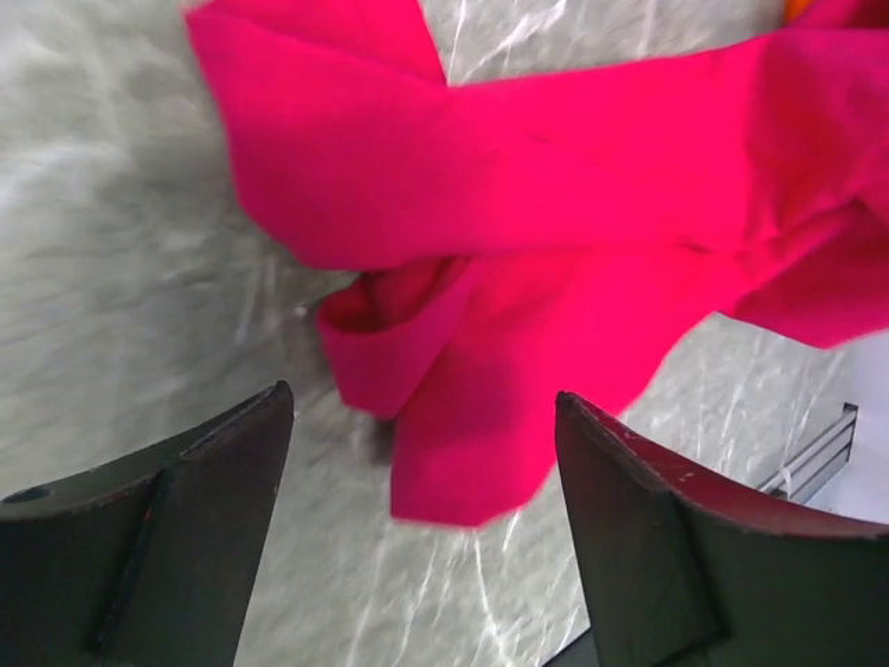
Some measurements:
How far to go forward till I'm level with the cloth @ (542, 228)? Report lengths in metres. Format: JSON

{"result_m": 0.068}

In image terms, is the cloth @ (542, 228) left of the end effector? Format: JSON

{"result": false}

